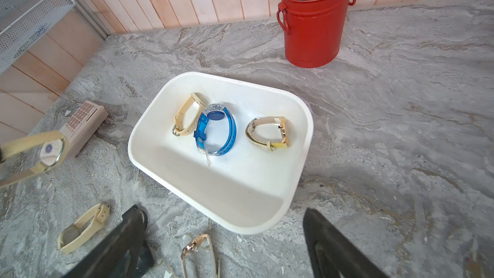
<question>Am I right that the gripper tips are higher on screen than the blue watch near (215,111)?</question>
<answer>no</answer>
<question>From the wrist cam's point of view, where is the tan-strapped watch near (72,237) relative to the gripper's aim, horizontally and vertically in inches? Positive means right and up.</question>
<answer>-9.5, -8.0</answer>
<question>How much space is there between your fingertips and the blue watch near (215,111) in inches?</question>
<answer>8.7</answer>
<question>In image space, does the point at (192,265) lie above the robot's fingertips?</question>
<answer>no</answer>
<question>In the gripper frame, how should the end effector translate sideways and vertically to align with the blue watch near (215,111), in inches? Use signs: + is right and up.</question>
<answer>-0.8, -1.8</answer>
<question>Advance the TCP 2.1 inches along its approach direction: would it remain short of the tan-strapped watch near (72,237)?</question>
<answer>yes</answer>
